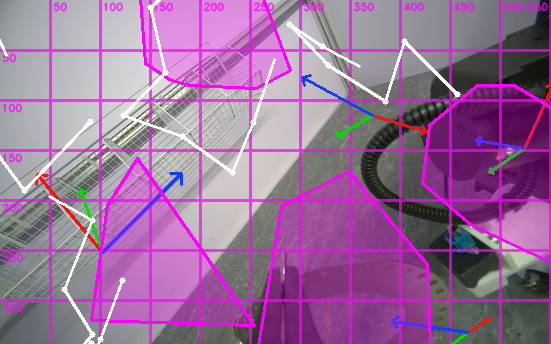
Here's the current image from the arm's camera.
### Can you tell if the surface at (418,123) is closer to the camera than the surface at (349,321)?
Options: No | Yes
Yes

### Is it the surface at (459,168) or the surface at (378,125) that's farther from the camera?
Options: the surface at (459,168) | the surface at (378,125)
the surface at (378,125)

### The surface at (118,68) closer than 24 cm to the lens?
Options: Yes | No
No

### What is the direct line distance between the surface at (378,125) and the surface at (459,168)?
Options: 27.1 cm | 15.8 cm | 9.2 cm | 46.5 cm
46.5 cm

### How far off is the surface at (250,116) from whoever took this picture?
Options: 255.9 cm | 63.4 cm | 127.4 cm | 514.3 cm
63.4 cm

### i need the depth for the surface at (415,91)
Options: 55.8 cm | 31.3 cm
55.8 cm

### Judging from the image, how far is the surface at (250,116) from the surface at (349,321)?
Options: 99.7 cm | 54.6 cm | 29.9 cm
54.6 cm

